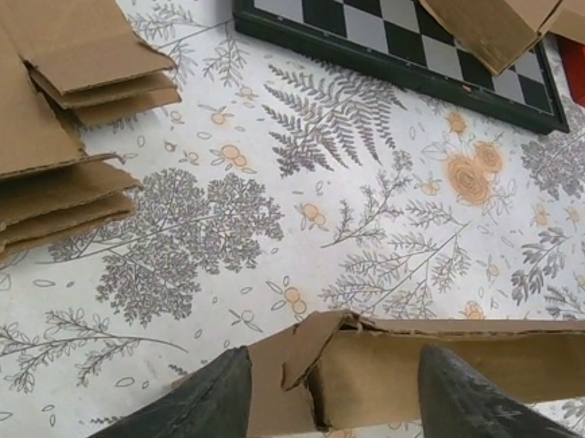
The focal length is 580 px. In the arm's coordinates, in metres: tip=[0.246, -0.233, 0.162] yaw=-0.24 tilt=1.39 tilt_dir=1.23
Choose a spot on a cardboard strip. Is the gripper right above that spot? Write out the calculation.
Cardboard strip: at (69, 221)
Spot straight below the gripper: (312, 376)
Error right in the image ≈ -0.070 m
Error up in the image ≈ 0.085 m
Image right, in the arm's axes = (cos(yaw), sin(yaw)) = (cos(-0.24), sin(-0.24)) = (0.971, -0.238)
Image up, in the arm's axes = (-sin(yaw), cos(yaw)) = (0.238, 0.971)
Move = error right × image right + error up × image up = -0.070 × (0.971, -0.238) + 0.085 × (0.238, 0.971) = (-0.048, 0.099) m
New position = tip + move = (0.246, -0.233) + (-0.048, 0.099) = (0.198, -0.134) m
Length of the move = √((-0.048)² + 0.099²) = 0.110 m
Lined up (within 0.02 m)? 0.110 ≥ 0.02, so no
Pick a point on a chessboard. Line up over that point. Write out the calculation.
Chessboard: at (330, 8)
Spot straight below the gripper: (312, 376)
Error right in the image ≈ 0.056 m
Error up in the image ≈ 0.323 m
Image right, in the arm's axes = (cos(yaw), sin(yaw)) = (cos(-0.24), sin(-0.24)) = (0.971, -0.238)
Image up, in the arm's axes = (-sin(yaw), cos(yaw)) = (0.238, 0.971)
Move = error right × image right + error up × image up = 0.056 × (0.971, -0.238) + 0.323 × (0.238, 0.971) = (0.131, 0.300) m
New position = tip + move = (0.246, -0.233) + (0.131, 0.300) = (0.377, 0.067) m
Length of the move = √(0.131² + 0.300²) = 0.327 m
Lined up before moving (within 0.02 m)? 0.327 ≥ 0.02, so no
